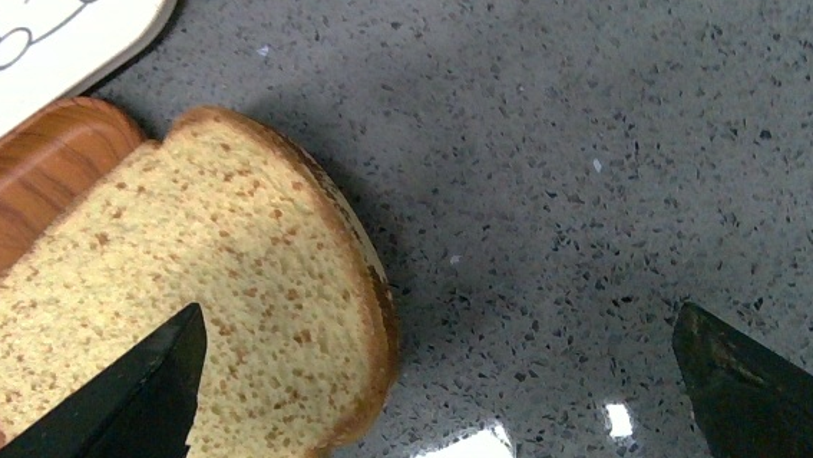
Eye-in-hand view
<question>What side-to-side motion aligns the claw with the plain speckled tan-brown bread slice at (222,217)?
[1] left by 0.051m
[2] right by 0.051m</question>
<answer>[1] left by 0.051m</answer>
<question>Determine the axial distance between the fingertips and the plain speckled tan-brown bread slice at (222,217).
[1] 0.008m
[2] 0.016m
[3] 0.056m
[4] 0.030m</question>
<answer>[3] 0.056m</answer>
